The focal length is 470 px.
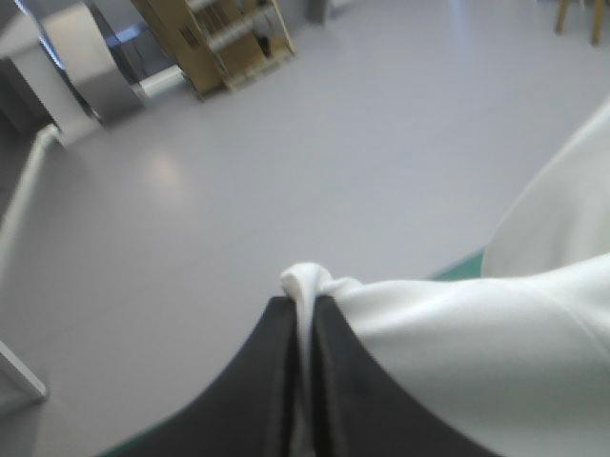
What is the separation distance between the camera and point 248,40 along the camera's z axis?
5.06 metres

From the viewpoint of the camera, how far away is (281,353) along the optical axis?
87 millimetres

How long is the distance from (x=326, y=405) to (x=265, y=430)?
1.4 cm

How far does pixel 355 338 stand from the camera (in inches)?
3.69

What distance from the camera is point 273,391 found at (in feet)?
0.25

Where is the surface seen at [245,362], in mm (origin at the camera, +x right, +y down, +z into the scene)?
(-10, 28, 85)

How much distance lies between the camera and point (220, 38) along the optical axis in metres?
4.98

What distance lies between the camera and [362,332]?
0.419 feet

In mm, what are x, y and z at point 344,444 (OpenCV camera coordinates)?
(5, 30, 60)

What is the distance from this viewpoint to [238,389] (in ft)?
0.25

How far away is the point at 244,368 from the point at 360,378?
2.0cm

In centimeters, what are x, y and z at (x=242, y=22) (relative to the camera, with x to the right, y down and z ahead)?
(-62.0, -193.1, 499.5)

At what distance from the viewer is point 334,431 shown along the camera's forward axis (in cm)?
6.4

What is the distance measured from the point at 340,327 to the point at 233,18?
5301mm

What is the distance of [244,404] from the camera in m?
0.07

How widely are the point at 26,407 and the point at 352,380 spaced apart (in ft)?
8.04
